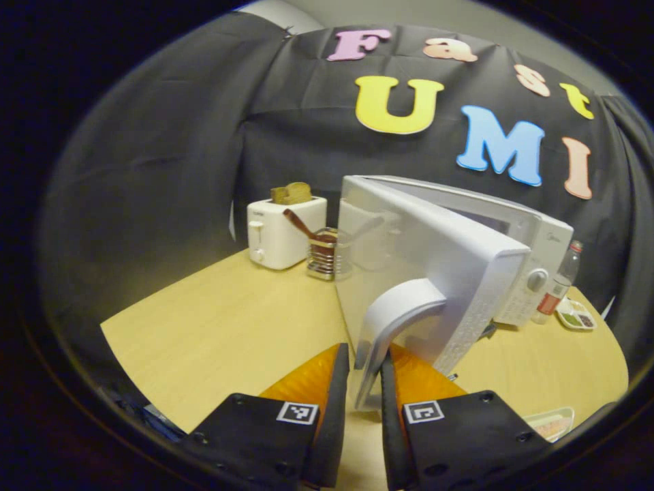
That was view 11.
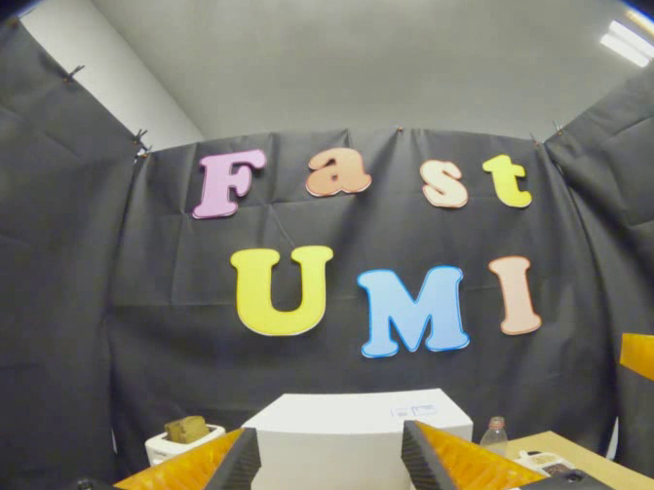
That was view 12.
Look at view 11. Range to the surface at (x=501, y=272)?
0.073 metres
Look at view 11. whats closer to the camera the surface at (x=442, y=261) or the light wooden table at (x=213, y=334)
The surface at (x=442, y=261)
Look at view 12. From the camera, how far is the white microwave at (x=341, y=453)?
0.442 metres
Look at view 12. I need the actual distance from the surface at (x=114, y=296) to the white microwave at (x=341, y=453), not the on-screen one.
1.048 metres
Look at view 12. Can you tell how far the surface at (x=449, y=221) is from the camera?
1.100 metres
